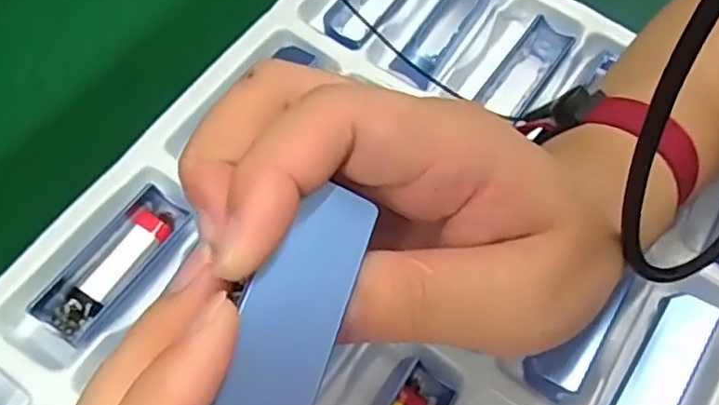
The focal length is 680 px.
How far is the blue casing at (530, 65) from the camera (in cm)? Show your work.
Opposite edges: (555, 30), (493, 110)
True size: about 6.0 cm
Apparent size = sqrt((555 - 493)^2 + (110 - 30)^2) = 101 px
Distance from the camera = focal length * true size / apparent size = 680 * 6.0 / 101 = 40.4 cm
